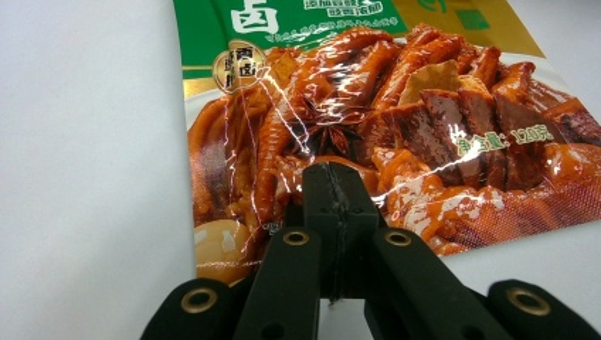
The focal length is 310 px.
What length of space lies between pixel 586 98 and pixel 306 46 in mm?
128

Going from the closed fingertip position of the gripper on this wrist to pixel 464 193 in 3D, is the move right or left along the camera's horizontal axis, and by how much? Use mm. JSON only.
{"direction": "right", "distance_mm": 50}

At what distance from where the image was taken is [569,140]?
0.121 metres

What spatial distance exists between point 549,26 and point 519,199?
109 millimetres

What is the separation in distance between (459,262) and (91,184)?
0.463 ft

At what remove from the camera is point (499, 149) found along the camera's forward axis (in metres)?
0.118

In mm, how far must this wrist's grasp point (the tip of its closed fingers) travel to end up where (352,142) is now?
22

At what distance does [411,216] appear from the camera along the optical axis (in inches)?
4.34

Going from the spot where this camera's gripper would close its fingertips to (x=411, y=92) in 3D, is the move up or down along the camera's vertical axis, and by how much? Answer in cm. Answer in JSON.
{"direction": "up", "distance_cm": 3.9}

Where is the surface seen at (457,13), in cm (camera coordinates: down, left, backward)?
(-7.9, -7.8, -15.3)

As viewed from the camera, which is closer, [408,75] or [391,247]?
[391,247]

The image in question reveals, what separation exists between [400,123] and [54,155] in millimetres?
142

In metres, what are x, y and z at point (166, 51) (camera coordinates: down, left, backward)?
(-0.059, 0.067, -0.152)

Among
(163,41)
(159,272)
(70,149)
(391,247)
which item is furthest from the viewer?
(163,41)

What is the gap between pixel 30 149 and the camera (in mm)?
128

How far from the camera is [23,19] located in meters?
0.162

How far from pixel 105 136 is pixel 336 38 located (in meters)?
0.110

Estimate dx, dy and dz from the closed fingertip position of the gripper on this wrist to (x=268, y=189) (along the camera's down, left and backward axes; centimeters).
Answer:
(0.0, 2.2, -0.2)

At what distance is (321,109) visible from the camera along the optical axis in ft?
0.411

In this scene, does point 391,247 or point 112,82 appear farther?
point 112,82

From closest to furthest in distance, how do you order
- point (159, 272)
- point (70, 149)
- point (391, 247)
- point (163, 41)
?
point (391, 247) < point (159, 272) < point (70, 149) < point (163, 41)

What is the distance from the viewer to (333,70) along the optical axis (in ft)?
0.435

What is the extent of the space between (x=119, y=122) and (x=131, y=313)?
0.260 feet

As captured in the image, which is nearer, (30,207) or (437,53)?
(30,207)

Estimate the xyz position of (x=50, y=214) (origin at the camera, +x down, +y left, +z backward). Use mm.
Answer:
(17, 95, -115)

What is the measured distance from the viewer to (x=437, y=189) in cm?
11.3

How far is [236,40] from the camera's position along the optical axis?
0.140 metres
